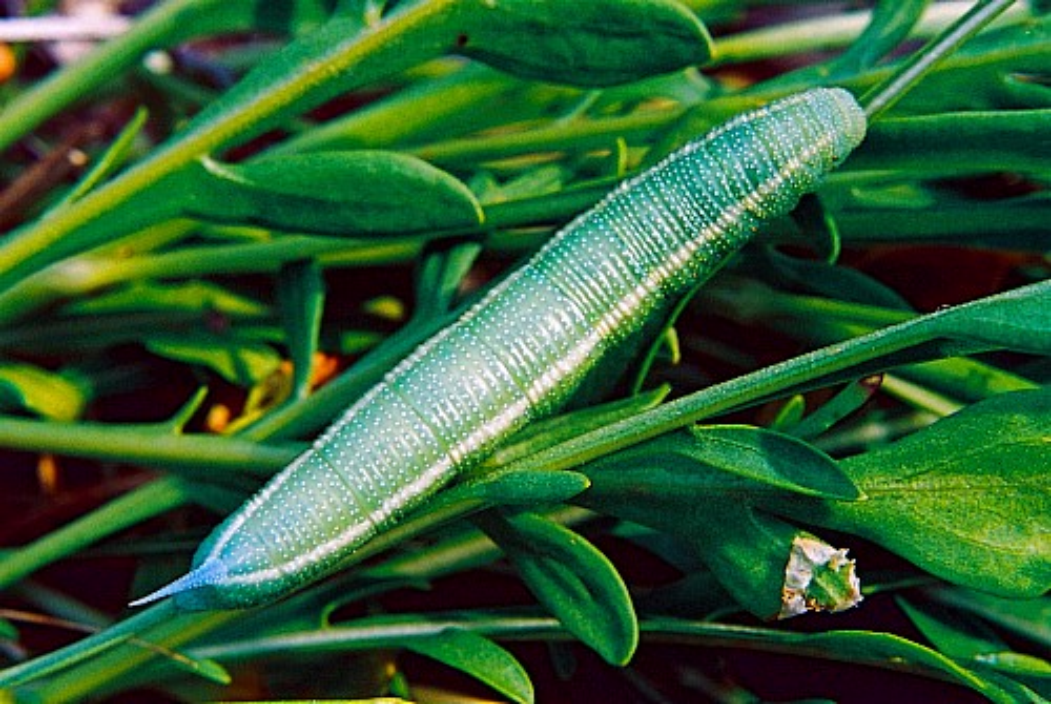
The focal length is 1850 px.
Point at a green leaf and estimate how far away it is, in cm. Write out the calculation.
Pixel: (331, 194)
Edge pixels: (177, 179), (476, 200)
Size in the image = √((476 − 177)² + (200 − 179)²) = 300 px
Real size ≈ 1.8 cm
Depth = focal length × real size / size in the image = 1850 × 1.8 / 300 = 11.1 cm
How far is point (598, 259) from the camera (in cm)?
10.1
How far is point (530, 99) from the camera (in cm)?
13.1
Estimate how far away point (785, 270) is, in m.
0.115
